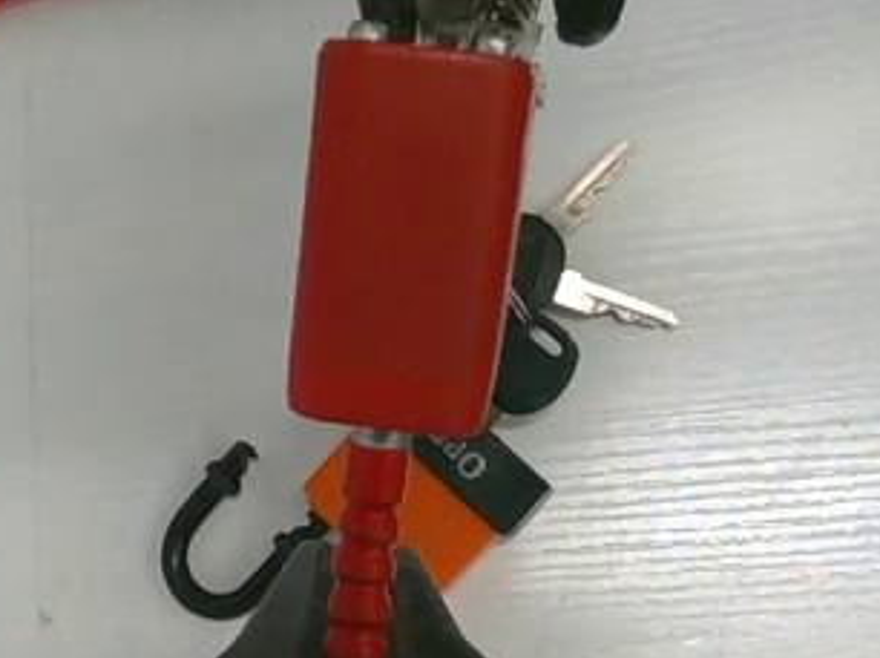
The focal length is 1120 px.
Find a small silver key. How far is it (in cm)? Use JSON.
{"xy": [567, 211], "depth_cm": 28.2}
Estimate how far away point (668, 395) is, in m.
0.273
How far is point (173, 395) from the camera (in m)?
0.291
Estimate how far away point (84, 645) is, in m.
0.283
